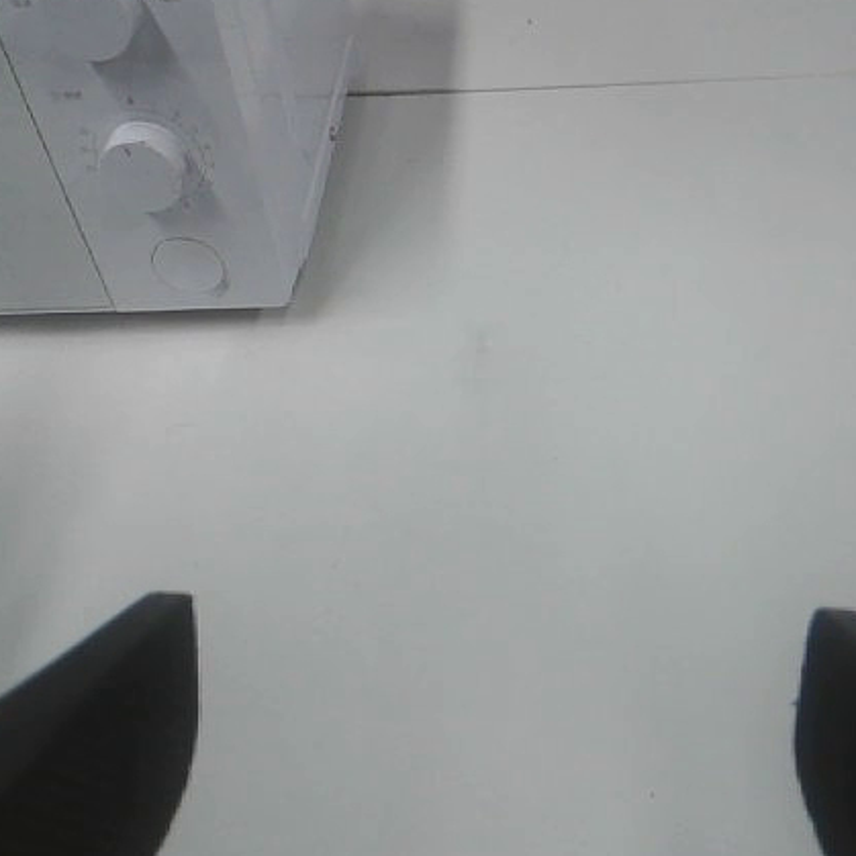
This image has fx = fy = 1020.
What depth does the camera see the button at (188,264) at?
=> 50.8 cm.
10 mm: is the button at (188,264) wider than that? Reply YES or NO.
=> YES
